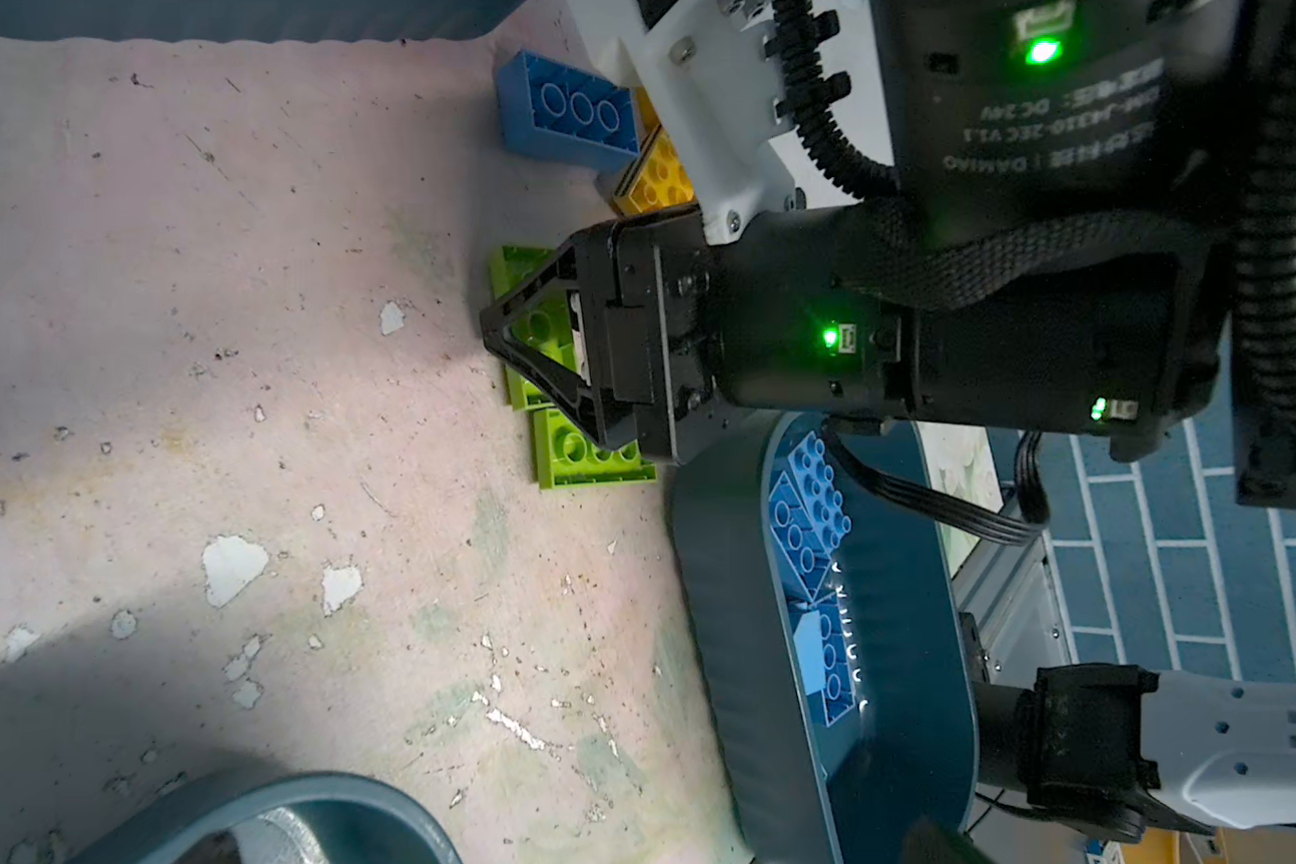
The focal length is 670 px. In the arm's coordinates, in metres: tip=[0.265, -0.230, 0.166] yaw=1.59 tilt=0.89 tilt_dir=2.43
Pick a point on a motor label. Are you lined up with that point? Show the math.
Motor label: at (1031, 122)
Going straight down, the gripper lands at: (246, 696)
Error right in the picture ~ 0.065 m
Error up in the picture ~ 0.108 m
Picture right, in the arm's axes = (cos(yaw), sin(yaw)) = (cos(1.59), sin(1.59)) = (-0.019, 1.000)
Picture up, in the arm's axes = (-sin(yaw), cos(yaw)) = (-1.000, -0.019)
Move = error right * picture right + error up * picture up = 0.065 * (-0.019, 1.000) + 0.108 * (-1.000, -0.019) = (-0.109, 0.063) m
New position = tip + move = (0.265, -0.230) + (-0.109, 0.063) = (0.156, -0.167) m
Length of the move = sqrt((-0.109)**2 + 0.063**2) = 0.126 m
Lined up (within 0.02 m)? 0.126 >= 0.02, so no
